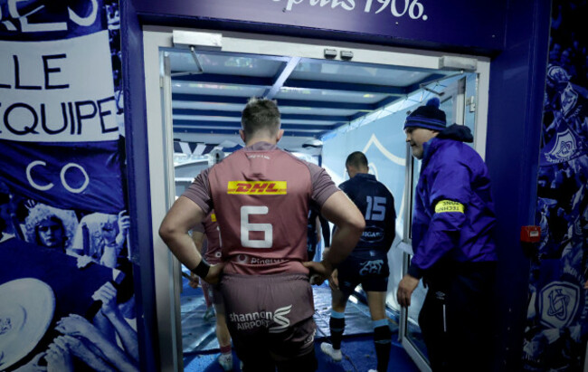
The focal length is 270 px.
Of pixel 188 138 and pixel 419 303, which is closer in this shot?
pixel 419 303

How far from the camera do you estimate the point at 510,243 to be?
197 cm

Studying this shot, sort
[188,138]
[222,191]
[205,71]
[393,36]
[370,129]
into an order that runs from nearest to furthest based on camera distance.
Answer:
1. [222,191]
2. [393,36]
3. [205,71]
4. [370,129]
5. [188,138]

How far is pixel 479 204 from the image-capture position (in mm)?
1716

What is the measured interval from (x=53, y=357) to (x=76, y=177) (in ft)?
3.36

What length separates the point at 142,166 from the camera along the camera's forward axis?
65.8 inches

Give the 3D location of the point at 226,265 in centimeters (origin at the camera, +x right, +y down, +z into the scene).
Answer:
(-35, 42, 143)

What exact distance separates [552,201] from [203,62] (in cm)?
335

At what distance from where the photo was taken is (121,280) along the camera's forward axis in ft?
5.10

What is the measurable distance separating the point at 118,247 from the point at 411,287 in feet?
5.75

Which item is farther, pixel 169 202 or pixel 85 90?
pixel 169 202

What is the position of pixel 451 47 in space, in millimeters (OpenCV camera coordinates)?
(1154, -1012, 1985)

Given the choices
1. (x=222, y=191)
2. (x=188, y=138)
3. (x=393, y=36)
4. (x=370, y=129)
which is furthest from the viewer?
(x=188, y=138)

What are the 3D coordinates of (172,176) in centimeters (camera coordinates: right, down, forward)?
(-83, -7, 185)

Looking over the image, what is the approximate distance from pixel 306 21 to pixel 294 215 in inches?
49.6

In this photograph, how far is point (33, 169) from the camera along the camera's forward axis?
145 cm

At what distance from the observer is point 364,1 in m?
1.79

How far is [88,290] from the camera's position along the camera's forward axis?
1.53m

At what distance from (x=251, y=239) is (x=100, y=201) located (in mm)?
893

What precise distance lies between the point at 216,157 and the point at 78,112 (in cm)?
236

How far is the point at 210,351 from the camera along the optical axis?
9.54ft

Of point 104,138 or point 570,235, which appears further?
point 570,235

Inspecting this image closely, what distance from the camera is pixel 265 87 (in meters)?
3.51
